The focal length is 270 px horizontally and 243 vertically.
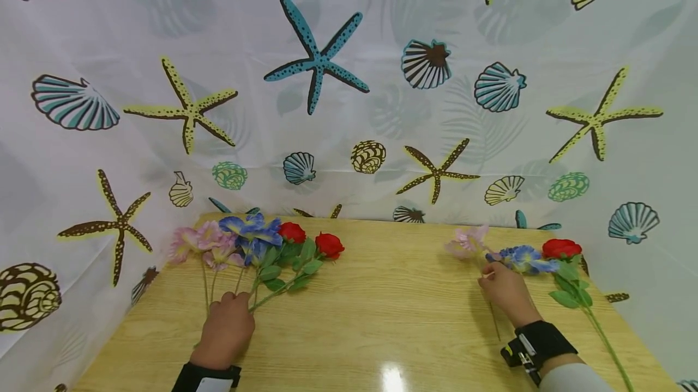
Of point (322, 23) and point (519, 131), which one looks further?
point (519, 131)

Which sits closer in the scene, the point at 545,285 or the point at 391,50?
the point at 391,50

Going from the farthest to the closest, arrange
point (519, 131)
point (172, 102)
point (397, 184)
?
1. point (397, 184)
2. point (519, 131)
3. point (172, 102)

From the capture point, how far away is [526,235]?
2.480 ft

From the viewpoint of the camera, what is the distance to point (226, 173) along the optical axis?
686 mm

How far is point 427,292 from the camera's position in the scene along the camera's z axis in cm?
60.3

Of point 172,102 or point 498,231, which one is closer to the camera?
point 172,102

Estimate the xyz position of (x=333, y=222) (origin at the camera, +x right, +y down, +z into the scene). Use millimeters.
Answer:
(-39, 85, 773)

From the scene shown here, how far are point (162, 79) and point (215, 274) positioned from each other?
446 millimetres

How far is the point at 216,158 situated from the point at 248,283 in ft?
1.085

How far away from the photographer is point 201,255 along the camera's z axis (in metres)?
0.646

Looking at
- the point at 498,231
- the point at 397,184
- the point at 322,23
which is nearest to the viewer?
the point at 322,23

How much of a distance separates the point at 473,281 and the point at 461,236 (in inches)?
5.66

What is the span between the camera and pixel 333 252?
2.091 ft

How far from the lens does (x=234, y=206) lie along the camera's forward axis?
0.778m

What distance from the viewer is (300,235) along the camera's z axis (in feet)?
2.224

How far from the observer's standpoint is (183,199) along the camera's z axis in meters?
0.678

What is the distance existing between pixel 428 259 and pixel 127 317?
2.161ft

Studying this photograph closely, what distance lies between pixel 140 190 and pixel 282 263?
1.114 feet

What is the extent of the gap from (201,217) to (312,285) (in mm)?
404

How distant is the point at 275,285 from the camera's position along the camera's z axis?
0.594 meters

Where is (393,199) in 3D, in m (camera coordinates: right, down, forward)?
(0.124, 0.013, 0.736)

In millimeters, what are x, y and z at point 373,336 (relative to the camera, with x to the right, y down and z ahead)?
(49, 293, 511)
